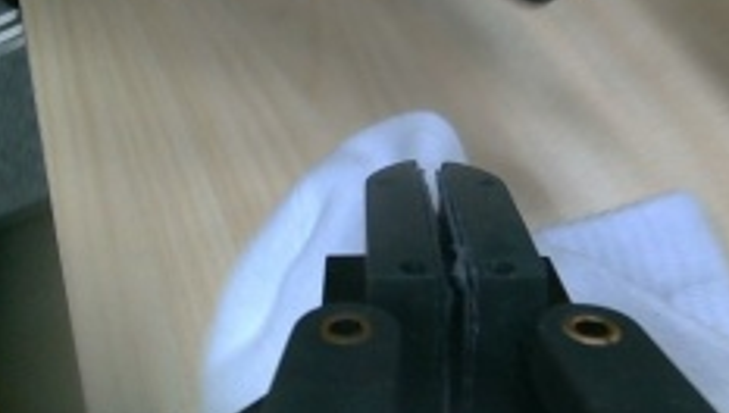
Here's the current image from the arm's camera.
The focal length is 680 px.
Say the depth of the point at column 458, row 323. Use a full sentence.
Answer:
In this image, the depth of the point at column 458, row 323 is roughly 3.2 inches.
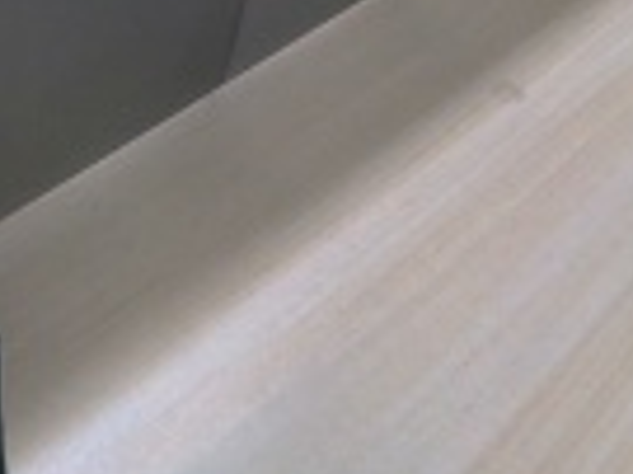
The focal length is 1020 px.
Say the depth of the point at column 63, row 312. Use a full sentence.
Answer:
In this image, the depth of the point at column 63, row 312 is roughly 6.1 inches.
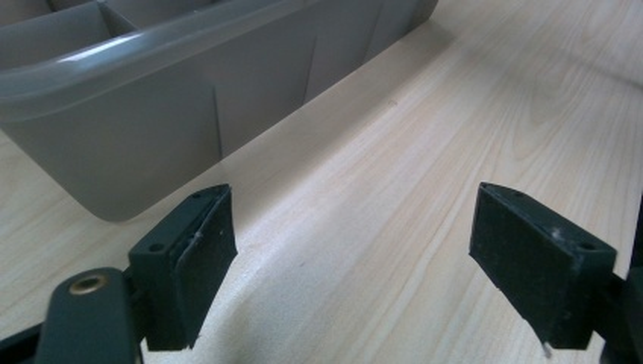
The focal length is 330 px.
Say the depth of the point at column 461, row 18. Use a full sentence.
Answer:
In this image, the depth of the point at column 461, row 18 is roughly 11.4 inches.
